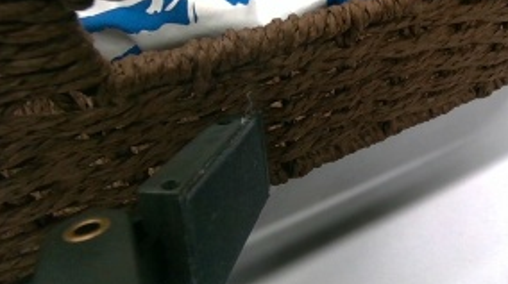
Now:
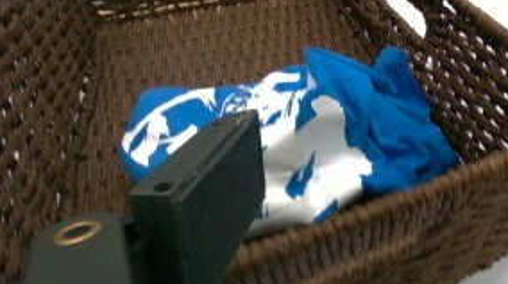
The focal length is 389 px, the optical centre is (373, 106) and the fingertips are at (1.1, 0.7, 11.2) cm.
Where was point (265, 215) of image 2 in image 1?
[195, 21]
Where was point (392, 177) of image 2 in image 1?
out of view
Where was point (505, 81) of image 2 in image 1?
out of view
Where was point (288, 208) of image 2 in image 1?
[228, 15]
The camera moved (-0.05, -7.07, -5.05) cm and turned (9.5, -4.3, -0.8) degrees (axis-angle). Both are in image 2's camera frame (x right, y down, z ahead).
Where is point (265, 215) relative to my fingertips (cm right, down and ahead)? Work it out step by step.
In image 1: (195, 21)
Lens distortion: small
Without the rotation = (195, 21) rotated by (-9.5, 4.3, 0.8) degrees = (233, 86)
Parallax in y = 86 - 215 = -129 px
Pixels from centre = 86 - 106 = -20 px
Depth = (focal length · move down - pixels from centre · move ahead) / parallax = (389 · (-7.07) - (-20) · (-5.05)) / (-129) = (-2750.23 - 101) / (-129) = -2851.23 / (-129) = 22.1 cm
Right of the camera = (x - centre x) · depth / focal length = (265 - 373) · 22.1 / 389 = -6.1 cm
Down from the camera = (y - centre y) · depth / focal length = (215 - 106) · 22.1 / 389 = 6.2 cm
Offset = (right, down, depth) - fingertips = (-6.1, 6.2, 22.1) - (1.1, 0.7, 11.2) = (-7.2, 5.5, 10.9) cm
Is that point where the fingertips would close? no
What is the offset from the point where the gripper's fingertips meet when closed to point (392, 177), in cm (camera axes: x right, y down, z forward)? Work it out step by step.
In image 1: out of view, so can't triangulate
Depth by eye ≈ 25.2 cm
Right of the camera = (x - centre x) · depth / focal length = (392 - 373) · 25.2 / 389 = 1.2 cm
Down from the camera = (y - centre y) · depth / focal length = (177 - 106) · 25.2 / 389 = 4.6 cm
Offset = (right, down, depth) - fingertips = (1.2, 4.6, 25.2) - (1.1, 0.7, 11.2) = (0.1, 3.9, 14.0) cm
Is that point where the fingertips would close? no
